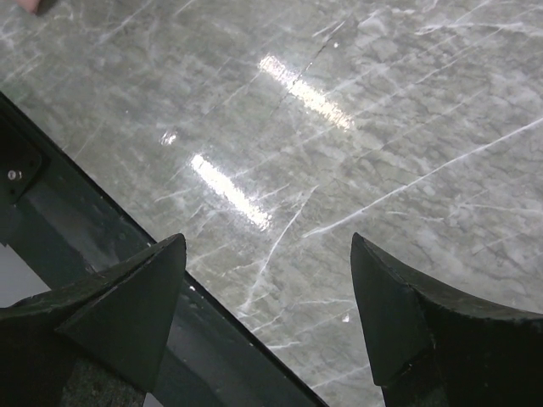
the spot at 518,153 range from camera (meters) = 0.266
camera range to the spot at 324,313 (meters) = 0.303
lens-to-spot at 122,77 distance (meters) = 0.343
